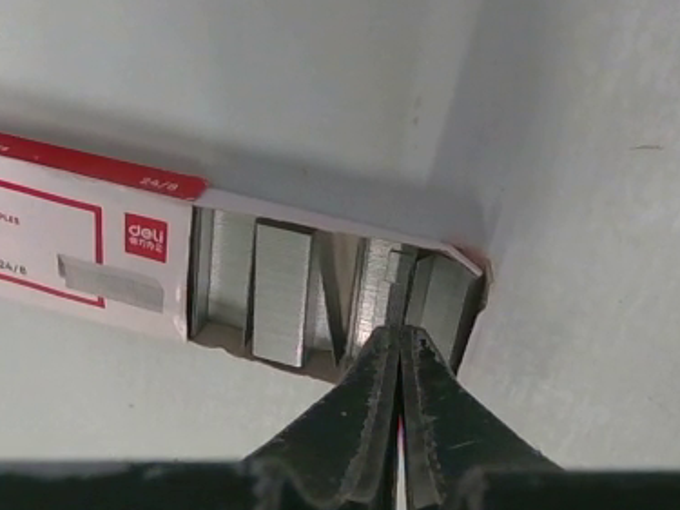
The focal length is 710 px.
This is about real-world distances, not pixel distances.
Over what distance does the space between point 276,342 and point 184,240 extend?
0.031m

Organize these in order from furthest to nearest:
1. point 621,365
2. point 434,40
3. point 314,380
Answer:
1. point 314,380
2. point 621,365
3. point 434,40

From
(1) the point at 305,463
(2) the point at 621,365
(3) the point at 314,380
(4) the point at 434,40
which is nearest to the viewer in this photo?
(1) the point at 305,463

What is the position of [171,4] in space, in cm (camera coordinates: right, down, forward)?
(-3.3, -4.9, 14.3)

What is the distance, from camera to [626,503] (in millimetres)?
32

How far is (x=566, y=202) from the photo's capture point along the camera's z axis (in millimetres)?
140

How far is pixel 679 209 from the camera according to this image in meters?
0.135

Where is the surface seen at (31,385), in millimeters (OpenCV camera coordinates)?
(-85, 36, 204)

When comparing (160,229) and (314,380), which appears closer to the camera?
(160,229)

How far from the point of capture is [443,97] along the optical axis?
0.138m

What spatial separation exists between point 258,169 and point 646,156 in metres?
0.080

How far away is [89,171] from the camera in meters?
0.156

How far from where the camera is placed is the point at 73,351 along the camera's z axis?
0.194m

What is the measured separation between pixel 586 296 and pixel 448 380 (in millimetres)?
55

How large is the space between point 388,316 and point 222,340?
0.134ft

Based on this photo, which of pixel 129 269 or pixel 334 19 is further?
pixel 129 269

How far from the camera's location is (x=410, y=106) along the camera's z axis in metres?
0.140

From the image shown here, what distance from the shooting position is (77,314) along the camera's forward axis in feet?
0.563

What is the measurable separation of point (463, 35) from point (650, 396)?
91 mm

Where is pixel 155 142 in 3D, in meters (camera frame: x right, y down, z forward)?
(-0.040, -0.024, 0.158)

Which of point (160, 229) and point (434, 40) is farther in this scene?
point (160, 229)

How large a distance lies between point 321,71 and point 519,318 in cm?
6.8

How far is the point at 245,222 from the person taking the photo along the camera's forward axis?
15.3 cm
